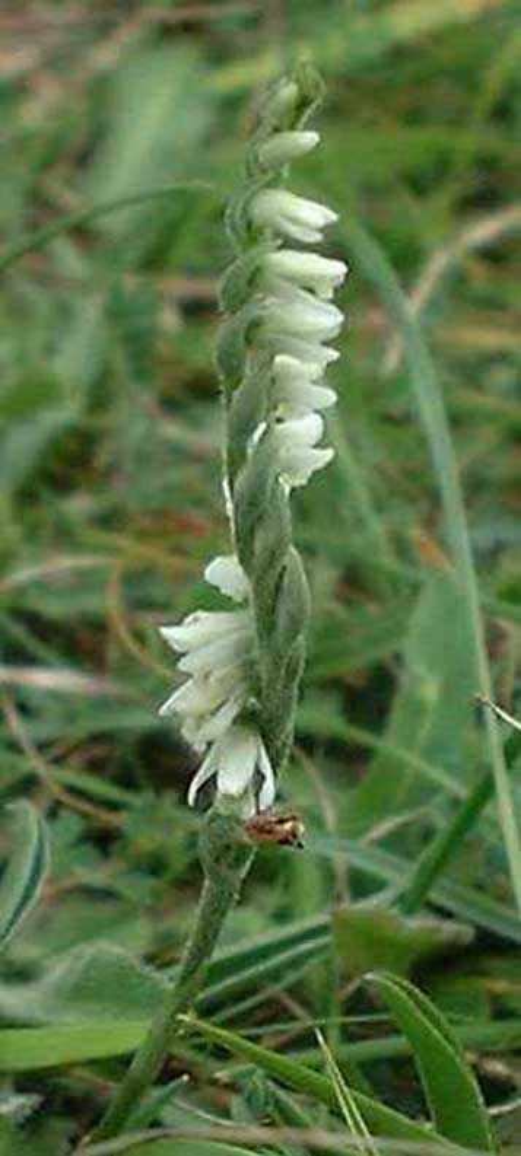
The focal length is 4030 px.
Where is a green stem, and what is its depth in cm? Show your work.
Pixel: (193, 962)
Endpoints: (117, 1134), (240, 822)
Size in the image = sqrt((240 - 117)**2 + (1134 - 822)**2) = 335 px
Actual size ~ 3.3 cm
Distance from the camera = focal length * actual size / size in the image = 4030 * 3.3 / 335 = 39.7 cm
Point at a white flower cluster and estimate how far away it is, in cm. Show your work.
Pixel: (294, 448)
Endpoints: (218, 792), (294, 86)
Size in the image = sqrt((294 - 218)**2 + (792 - 86)**2) = 710 px
Actual size ~ 6.6 cm
Distance from the camera = focal length * actual size / size in the image = 4030 * 6.6 / 710 = 37.5 cm
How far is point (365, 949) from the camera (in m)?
0.464
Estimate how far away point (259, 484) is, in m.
0.374
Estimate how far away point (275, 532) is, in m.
0.376
